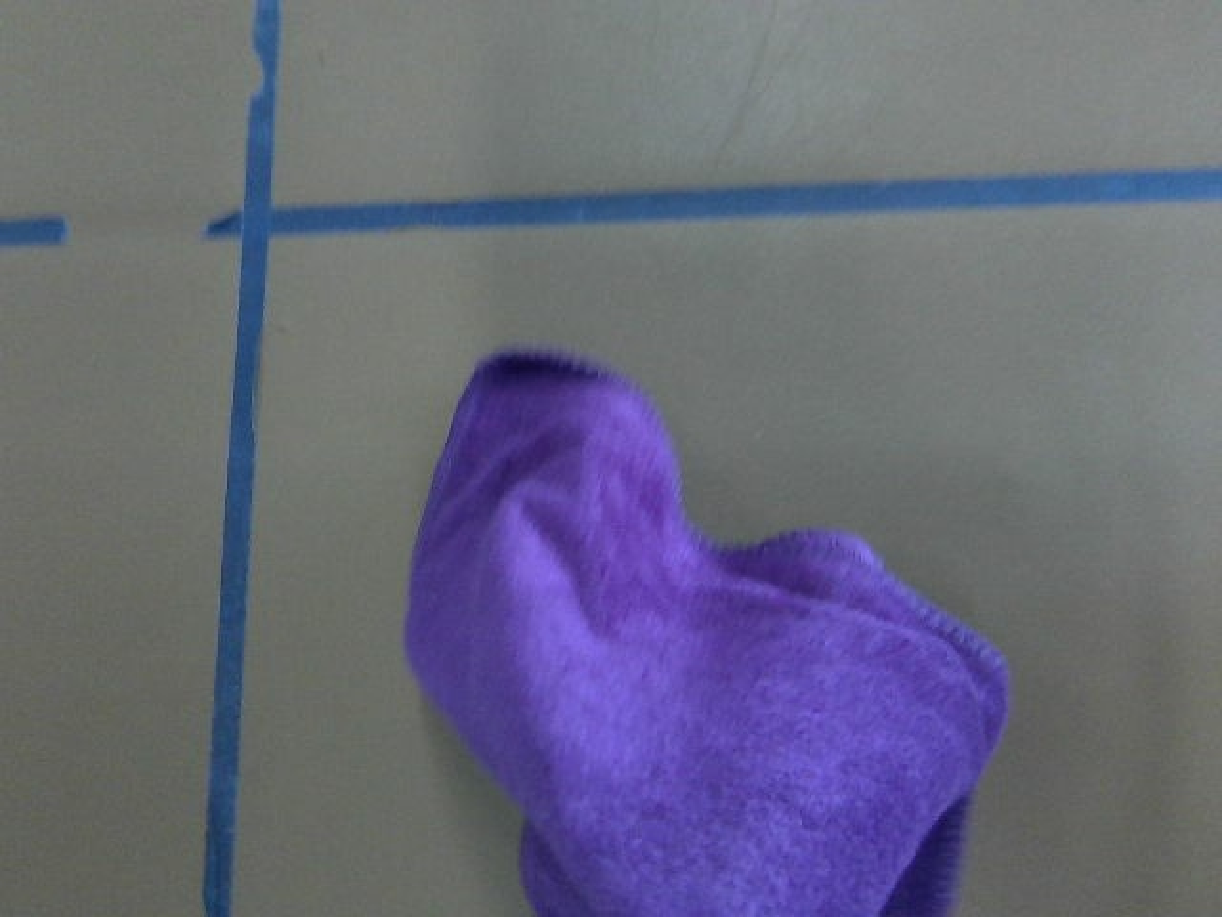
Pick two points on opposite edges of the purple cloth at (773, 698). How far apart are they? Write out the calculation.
Real span ≈ 17.5 cm
Edge pixels: (410, 595), (985, 759)
Span in pixels = √((985 − 410)² + (759 − 595)²) = 598 px
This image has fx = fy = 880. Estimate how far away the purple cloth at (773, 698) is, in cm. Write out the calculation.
Depth = focal length × real span ÷ span in pixels = 880 × 17.5 ÷ 598 = 25.8 cm
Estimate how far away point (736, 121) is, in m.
0.288
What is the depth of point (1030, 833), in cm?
25.5
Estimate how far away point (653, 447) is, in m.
0.254
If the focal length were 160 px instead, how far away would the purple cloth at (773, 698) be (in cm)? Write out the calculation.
Depth = focal length × real span ÷ span in pixels = 160 × 17.5 ÷ 598 = 4.7 cm
